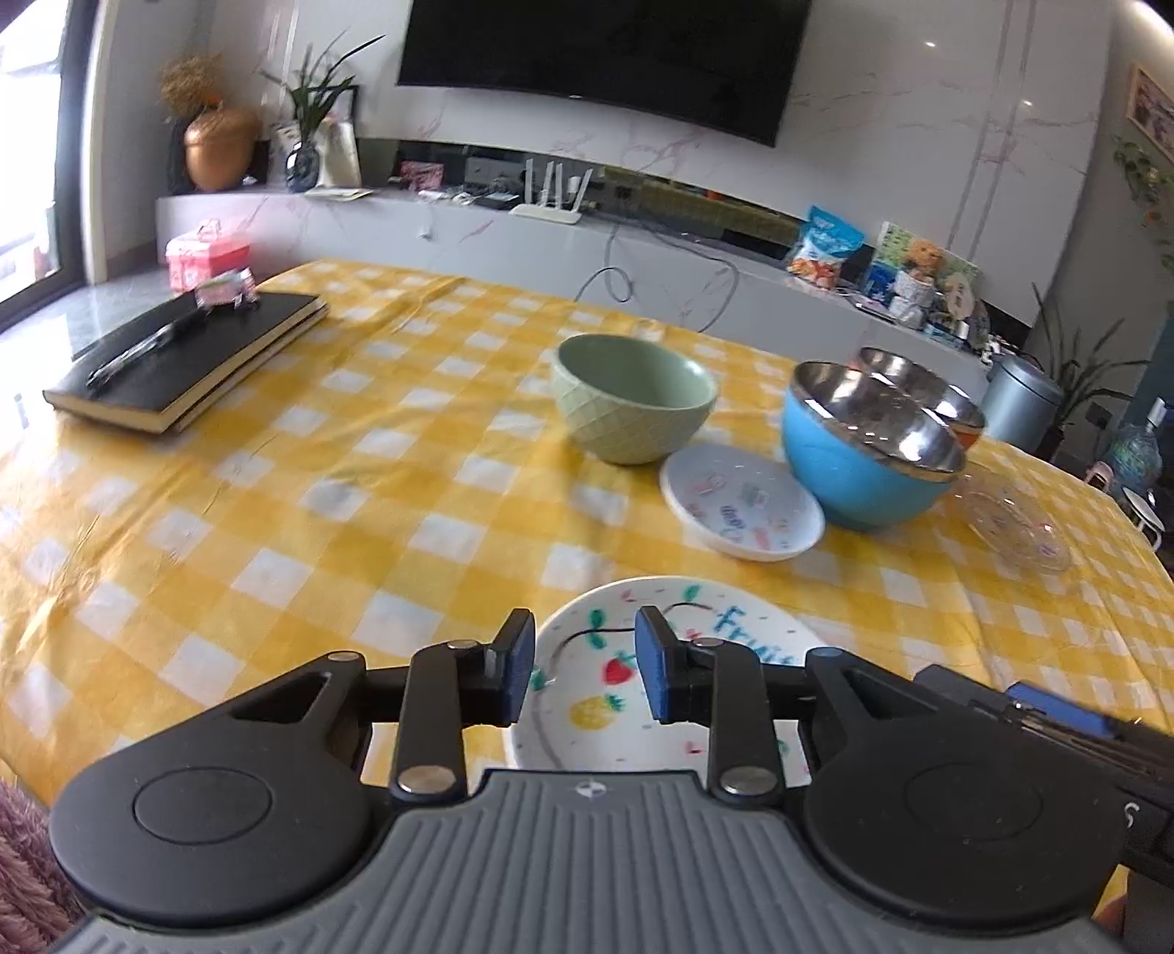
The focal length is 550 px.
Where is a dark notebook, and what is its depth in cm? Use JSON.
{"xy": [148, 395], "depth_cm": 24.7}
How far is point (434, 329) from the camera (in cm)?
43.2
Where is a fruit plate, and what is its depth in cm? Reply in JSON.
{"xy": [585, 713], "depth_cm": 18.2}
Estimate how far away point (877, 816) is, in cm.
4.8
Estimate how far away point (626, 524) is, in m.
0.281
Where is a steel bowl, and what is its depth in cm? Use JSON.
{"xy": [919, 382], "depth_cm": 41.4}
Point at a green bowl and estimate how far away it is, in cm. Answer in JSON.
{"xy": [629, 422], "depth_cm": 28.2}
